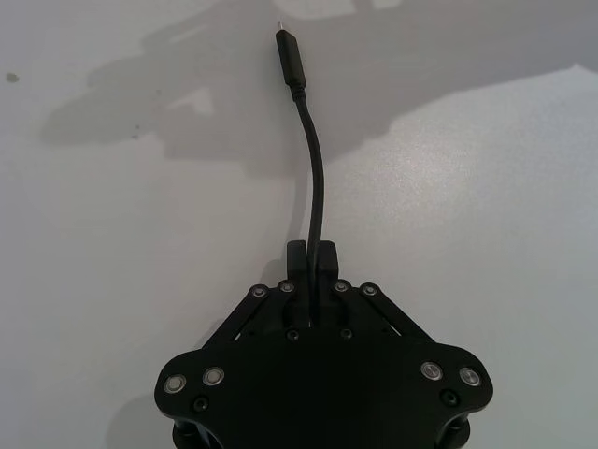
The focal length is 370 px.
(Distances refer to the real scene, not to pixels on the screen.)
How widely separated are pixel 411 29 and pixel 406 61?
0.063 ft

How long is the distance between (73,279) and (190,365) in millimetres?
102

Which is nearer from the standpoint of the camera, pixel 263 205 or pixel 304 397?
pixel 304 397

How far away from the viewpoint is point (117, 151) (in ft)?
0.606

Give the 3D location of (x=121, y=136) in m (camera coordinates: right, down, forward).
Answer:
(-0.090, -0.046, 0.186)

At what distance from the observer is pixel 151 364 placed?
0.169 meters

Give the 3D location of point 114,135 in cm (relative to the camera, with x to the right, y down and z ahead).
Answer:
(-9.3, -4.6, 18.6)

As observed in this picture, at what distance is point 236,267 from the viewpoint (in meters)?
0.182

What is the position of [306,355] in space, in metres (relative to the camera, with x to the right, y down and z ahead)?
(0.002, 0.039, 0.111)

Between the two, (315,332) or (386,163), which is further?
(386,163)

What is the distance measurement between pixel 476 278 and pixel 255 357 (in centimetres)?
13.4

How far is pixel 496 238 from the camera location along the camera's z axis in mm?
195

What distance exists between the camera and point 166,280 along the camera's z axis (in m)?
0.179

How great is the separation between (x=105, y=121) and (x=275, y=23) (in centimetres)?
10.4

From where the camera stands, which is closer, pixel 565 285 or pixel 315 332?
pixel 315 332

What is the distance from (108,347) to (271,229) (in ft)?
0.308

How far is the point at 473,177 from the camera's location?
0.197 m

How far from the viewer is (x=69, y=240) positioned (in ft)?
0.579

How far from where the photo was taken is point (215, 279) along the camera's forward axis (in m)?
0.180

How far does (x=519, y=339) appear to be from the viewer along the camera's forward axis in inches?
7.43

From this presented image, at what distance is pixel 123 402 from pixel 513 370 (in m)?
0.190
